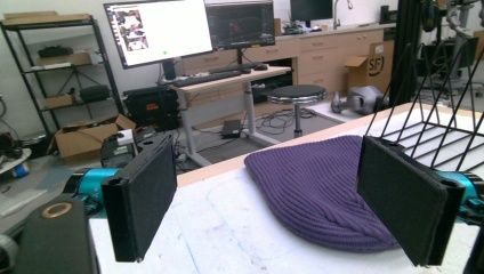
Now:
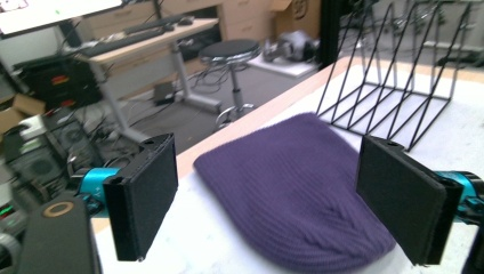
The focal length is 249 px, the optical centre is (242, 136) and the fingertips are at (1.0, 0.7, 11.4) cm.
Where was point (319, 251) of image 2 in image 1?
[336, 226]
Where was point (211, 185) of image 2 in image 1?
[255, 173]
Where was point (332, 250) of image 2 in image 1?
[348, 228]
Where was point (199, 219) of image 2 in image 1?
[240, 197]
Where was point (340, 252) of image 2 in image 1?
[355, 230]
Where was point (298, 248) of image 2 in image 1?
[317, 220]
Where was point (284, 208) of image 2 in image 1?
[313, 194]
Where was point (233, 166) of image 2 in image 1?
[277, 163]
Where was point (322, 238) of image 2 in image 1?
[341, 217]
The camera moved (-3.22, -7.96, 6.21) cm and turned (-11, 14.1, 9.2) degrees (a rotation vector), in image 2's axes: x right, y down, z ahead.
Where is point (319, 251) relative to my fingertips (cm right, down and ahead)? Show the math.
In image 1: (336, 226)
Lens distortion: small
Without the rotation = (336, 226) rotated by (11, -14.1, -9.2) degrees = (276, 161)
Parallax in y = 161 - 251 = -90 px
Pixels from centre = 161 - 136 = 25 px
Depth = (focal length * move down - pixels from centre * move ahead) / parallax = (249 * (-7.96) - 25 * 6.21) / (-90) = (-1982.04 - 155.25) / (-90) = -2137.29 / (-90) = 23.7 cm
Right of the camera: about 7.5 cm
Down from the camera: about 11.1 cm
Offset = (right, down, depth) - fingertips = (7.5, 11.1, 23.7) - (1.0, 0.7, 11.4) = (6.5, 10.4, 12.3) cm
If I closed now, would that point be between the fingertips? no
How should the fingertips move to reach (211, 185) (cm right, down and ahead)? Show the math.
In image 1: (255, 173)
Lens distortion: small
Without the rotation = (255, 173) rotated by (11, -14.1, -9.2) degrees = (195, 127)
Parallax in y = 127 - 185 = -58 px
Pixels from centre = 127 - 136 = -9 px
Depth = (focal length * move down - pixels from centre * move ahead) / parallax = (249 * (-7.96) - (-9) * 6.21) / (-58) = (-1982.04 - (-55.89)) / (-58) = -1926.15 / (-58) = 33.2 cm
Right of the camera = (x - centre x) * depth / focal length = (211 - 242) * 33.2 / 249 = -4.1 cm
Down from the camera = (y - centre y) * depth / focal length = (185 - 136) * 33.2 / 249 = 6.5 cm
Offset = (right, down, depth) - fingertips = (-4.1, 6.5, 33.2) - (1.0, 0.7, 11.4) = (-5.1, 5.8, 21.8) cm
If I closed now, would that point be between the fingertips? no
